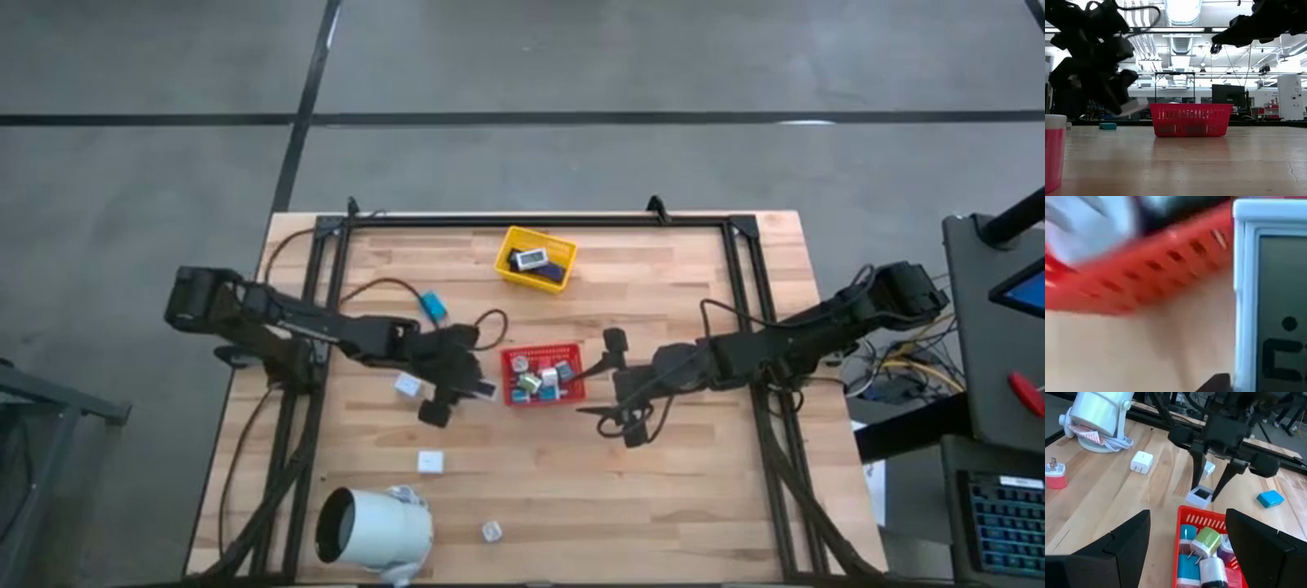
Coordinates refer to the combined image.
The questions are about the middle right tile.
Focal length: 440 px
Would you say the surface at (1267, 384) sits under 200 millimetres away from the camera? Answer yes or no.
Yes.
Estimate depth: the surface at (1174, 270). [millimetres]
133 millimetres.
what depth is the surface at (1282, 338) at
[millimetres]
88 millimetres.
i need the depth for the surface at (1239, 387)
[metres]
0.091 metres.
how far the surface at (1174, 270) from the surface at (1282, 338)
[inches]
2.1 inches.
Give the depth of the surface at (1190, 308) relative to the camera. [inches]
6.4 inches.
